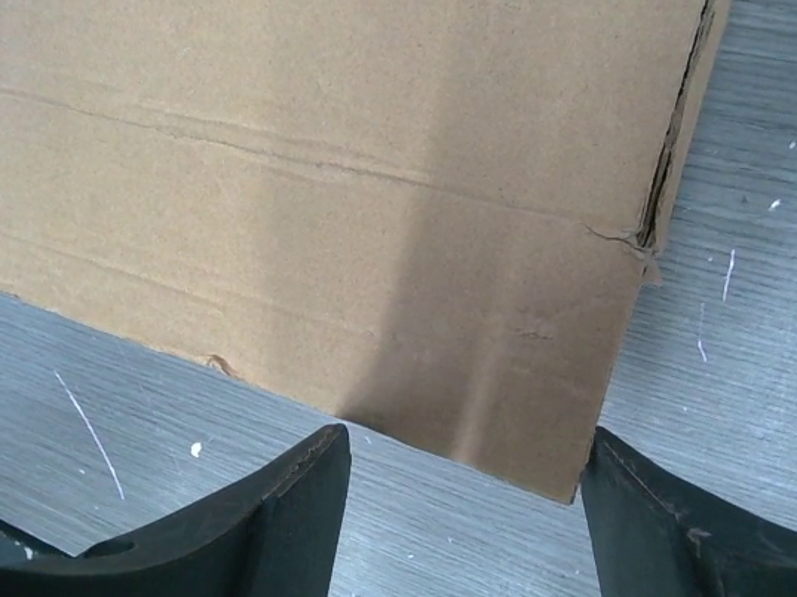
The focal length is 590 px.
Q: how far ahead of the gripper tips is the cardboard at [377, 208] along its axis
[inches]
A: Approximately 1.3 inches.
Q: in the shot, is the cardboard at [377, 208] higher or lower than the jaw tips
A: Higher.
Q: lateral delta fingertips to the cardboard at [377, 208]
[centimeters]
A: 1.9 centimeters left.
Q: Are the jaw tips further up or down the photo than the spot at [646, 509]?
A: Up.
